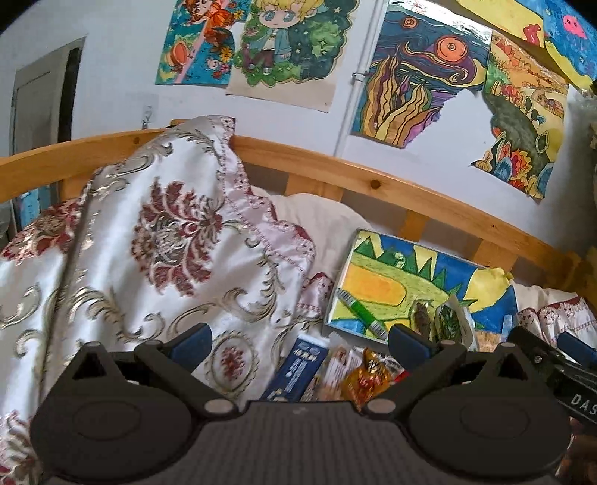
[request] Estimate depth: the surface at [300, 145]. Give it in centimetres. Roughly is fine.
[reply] Around 60cm
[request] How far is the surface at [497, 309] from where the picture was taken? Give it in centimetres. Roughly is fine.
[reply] Around 44cm
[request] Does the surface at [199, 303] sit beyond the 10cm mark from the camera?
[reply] Yes
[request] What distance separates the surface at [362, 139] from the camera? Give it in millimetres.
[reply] Around 562mm
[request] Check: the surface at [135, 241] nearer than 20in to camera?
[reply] Yes
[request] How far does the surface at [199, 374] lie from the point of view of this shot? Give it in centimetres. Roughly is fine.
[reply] Around 23cm
